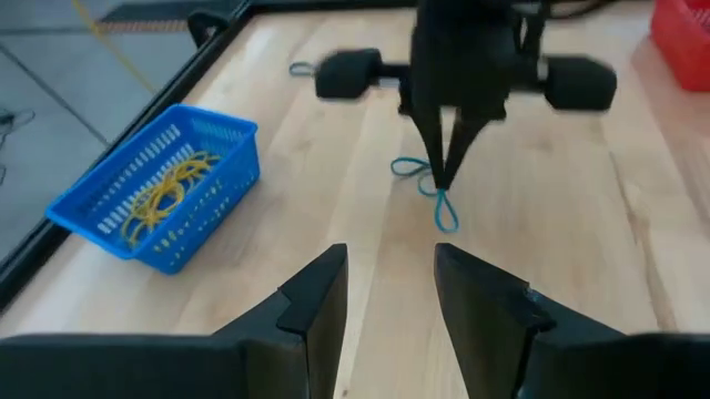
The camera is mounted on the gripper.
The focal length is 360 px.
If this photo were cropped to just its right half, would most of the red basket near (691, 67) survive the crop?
yes
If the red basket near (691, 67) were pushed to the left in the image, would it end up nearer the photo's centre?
yes
